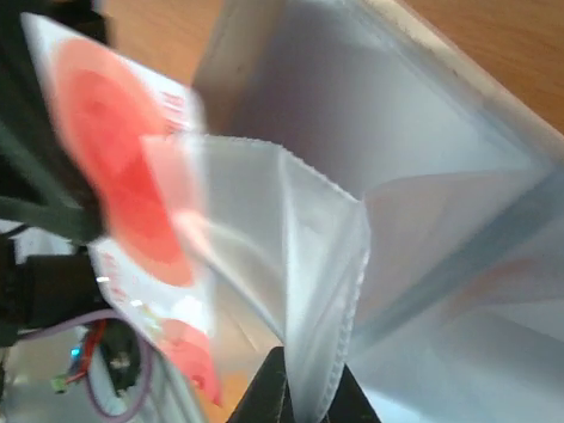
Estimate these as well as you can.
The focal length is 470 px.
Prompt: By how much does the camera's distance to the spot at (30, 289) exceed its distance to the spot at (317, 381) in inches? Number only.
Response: 11.5

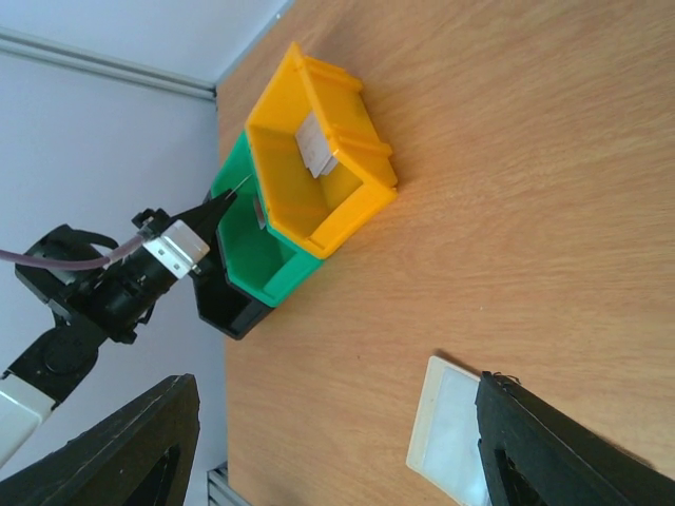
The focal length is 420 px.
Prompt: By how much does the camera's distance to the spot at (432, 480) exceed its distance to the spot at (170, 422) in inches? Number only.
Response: 10.5

